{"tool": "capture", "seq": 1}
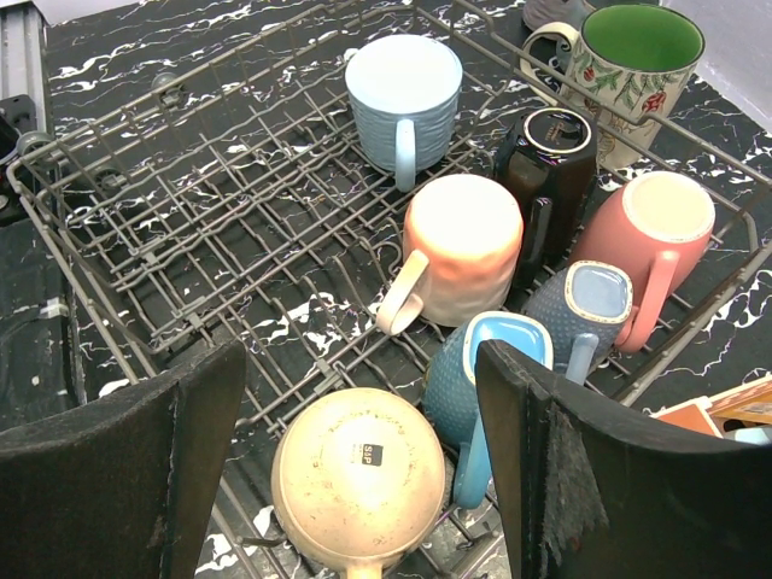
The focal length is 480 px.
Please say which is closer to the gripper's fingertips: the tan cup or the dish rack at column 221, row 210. the tan cup
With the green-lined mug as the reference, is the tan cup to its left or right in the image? left
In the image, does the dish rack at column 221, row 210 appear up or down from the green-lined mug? down
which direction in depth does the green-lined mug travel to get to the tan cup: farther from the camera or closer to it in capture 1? closer
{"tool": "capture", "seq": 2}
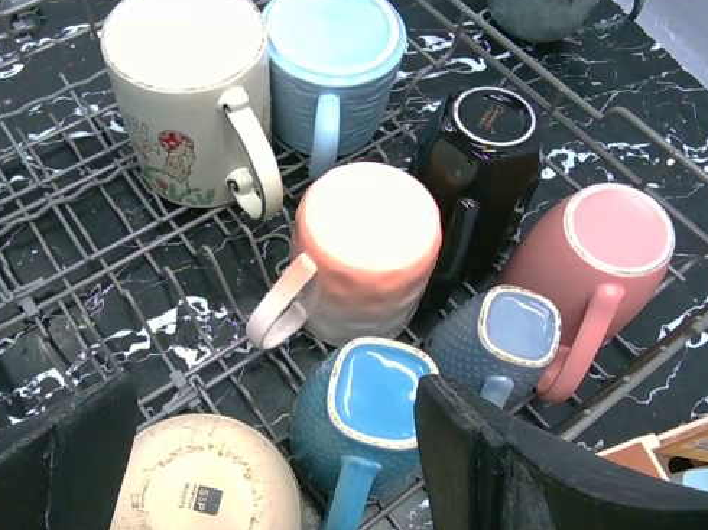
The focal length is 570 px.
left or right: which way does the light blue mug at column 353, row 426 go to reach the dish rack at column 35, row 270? left
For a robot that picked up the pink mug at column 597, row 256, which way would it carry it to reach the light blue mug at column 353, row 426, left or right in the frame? left
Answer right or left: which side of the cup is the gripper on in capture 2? right
